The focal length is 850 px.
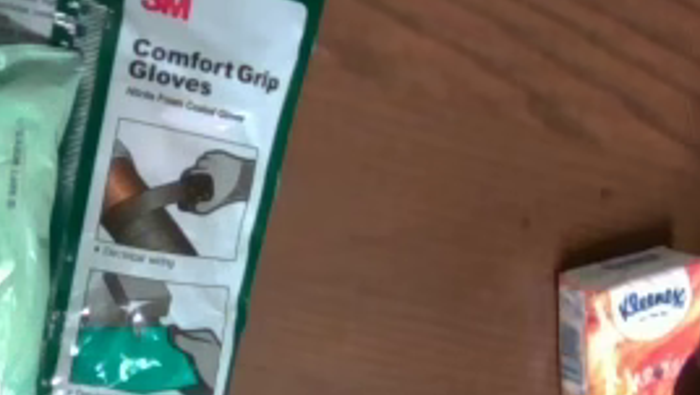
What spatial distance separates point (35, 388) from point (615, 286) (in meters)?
0.223

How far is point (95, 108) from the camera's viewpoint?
24.9cm

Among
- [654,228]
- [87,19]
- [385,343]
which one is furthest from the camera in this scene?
[654,228]

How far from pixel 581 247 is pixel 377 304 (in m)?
0.091

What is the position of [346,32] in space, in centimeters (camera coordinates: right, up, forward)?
(-0.3, 5.6, 30.1)

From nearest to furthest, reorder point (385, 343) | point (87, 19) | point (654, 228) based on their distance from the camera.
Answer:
point (87, 19), point (385, 343), point (654, 228)

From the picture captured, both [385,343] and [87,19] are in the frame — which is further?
[385,343]

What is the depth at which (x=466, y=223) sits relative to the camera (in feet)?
1.098

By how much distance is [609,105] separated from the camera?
1.169 ft

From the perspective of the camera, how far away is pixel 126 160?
25.5cm

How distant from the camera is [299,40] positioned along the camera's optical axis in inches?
10.97

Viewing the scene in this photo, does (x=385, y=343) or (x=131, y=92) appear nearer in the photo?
(x=131, y=92)

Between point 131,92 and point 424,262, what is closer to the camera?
point 131,92

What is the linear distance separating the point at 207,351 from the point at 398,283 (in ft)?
0.273

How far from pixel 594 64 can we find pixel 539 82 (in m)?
0.025

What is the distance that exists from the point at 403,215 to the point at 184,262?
91 millimetres

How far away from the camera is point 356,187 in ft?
1.022

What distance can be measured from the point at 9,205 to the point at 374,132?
0.136 m

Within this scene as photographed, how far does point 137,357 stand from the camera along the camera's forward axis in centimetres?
26.3

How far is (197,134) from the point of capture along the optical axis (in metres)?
0.264

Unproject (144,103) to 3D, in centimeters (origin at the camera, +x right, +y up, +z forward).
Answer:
(-6.3, 2.9, 25.6)

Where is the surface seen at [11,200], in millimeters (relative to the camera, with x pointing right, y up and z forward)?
(-94, 0, 225)

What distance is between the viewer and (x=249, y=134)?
273 mm
